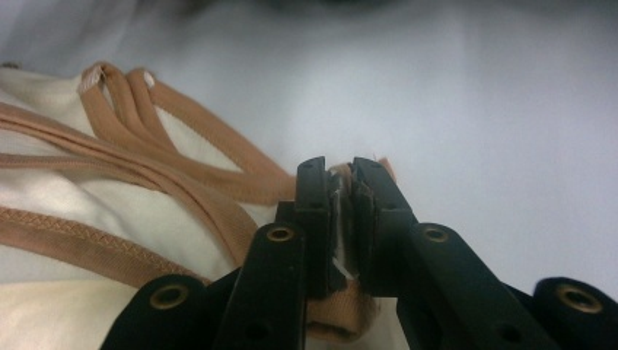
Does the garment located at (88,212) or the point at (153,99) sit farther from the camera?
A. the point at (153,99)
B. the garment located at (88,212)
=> A
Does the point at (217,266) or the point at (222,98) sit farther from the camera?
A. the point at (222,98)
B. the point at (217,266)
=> A
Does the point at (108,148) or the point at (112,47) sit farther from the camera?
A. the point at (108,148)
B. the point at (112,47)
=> B
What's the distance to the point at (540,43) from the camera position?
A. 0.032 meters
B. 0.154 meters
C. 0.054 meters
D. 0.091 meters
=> B
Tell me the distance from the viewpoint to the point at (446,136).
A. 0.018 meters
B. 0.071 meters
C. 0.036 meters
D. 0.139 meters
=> D
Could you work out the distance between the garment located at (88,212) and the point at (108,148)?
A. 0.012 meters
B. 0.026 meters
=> B
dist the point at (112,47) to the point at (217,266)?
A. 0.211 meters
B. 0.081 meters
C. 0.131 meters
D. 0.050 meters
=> C
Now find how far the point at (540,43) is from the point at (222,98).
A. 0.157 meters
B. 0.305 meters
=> A
